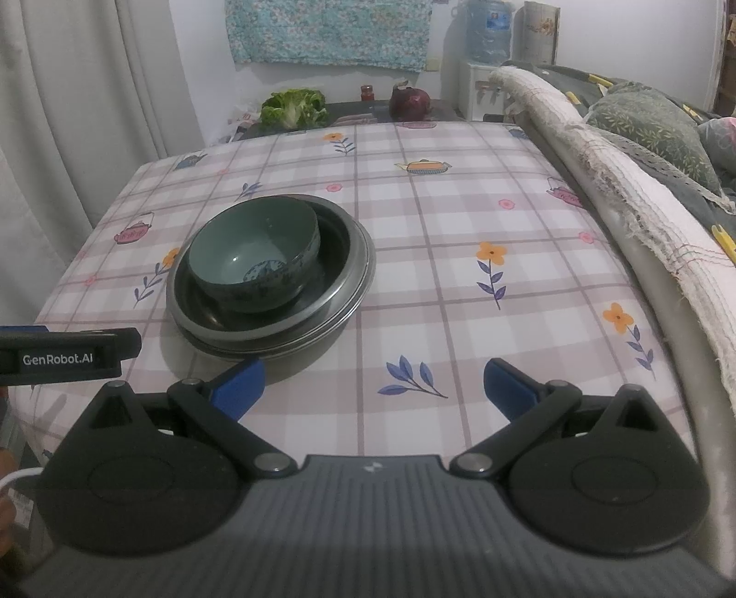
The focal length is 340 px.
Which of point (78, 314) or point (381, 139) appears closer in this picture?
point (78, 314)

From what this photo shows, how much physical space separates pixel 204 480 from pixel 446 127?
2.141ft

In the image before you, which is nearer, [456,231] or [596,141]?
[456,231]

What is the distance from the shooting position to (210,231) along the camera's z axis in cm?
29.2

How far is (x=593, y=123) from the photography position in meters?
0.454

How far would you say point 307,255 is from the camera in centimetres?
25.5

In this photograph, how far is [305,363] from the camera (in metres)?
0.269

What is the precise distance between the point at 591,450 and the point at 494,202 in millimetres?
395

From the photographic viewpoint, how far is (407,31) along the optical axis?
166.3 centimetres

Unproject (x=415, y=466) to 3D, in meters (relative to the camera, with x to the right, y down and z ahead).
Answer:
(0.008, 0.034, 0.056)

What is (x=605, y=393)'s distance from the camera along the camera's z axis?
0.221m

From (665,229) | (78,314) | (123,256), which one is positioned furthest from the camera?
(123,256)

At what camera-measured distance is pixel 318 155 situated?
52.9cm

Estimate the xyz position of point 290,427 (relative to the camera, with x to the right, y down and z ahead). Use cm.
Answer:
(-6.0, 10.7, 23.0)

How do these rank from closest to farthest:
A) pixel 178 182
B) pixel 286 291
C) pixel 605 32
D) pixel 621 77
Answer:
pixel 286 291, pixel 178 182, pixel 605 32, pixel 621 77

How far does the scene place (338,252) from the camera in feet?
0.938

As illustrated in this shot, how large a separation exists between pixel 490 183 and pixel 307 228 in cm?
27.7

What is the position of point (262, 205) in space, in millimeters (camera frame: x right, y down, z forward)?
(-105, -72, 311)

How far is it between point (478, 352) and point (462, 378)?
2.8cm

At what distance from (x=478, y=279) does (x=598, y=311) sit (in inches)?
4.97

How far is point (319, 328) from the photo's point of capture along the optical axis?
24.2 centimetres

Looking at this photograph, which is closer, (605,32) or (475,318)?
(475,318)

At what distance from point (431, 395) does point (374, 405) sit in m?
0.043
